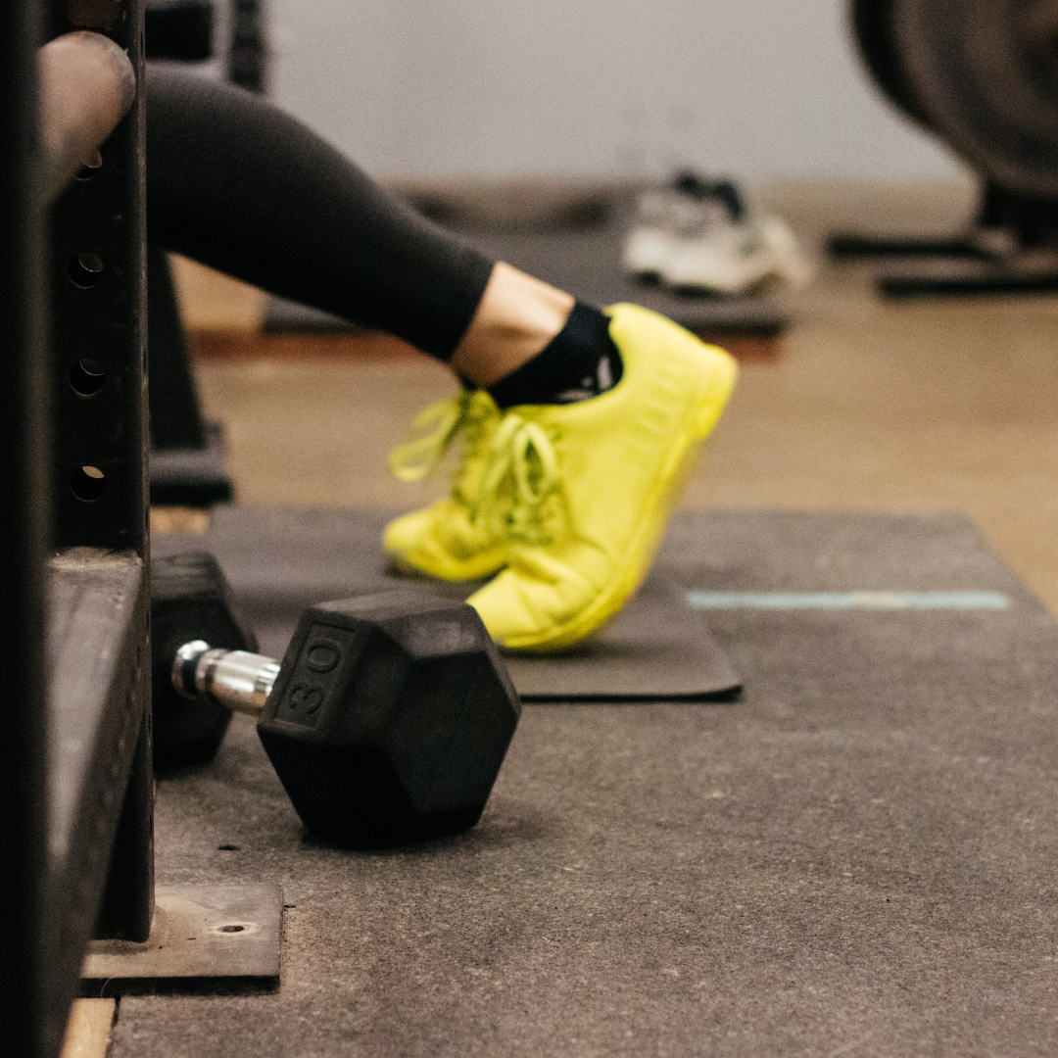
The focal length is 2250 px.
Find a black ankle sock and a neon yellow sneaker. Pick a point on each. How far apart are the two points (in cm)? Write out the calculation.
Black ankle sock: at (566, 365), depth ≈ 144.9 cm
Neon yellow sneaker: at (597, 483), depth ≈ 143.2 cm
Difference in the image plane ≈ 7.8 cm
Depth difference = 144.9 - 143.2 = 1.7 cm
Total distance = √(difference in the image plane² + depth difference²) = √(7.8² + 1.7²) = 8.0 cm
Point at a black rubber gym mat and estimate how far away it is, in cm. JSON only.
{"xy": [356, 566], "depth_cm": 163.0}
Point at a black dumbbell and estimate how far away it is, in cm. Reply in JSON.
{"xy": [371, 715], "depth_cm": 114.0}
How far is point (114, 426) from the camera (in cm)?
103.9
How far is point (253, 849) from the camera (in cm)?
119.5
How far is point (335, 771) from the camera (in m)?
1.16
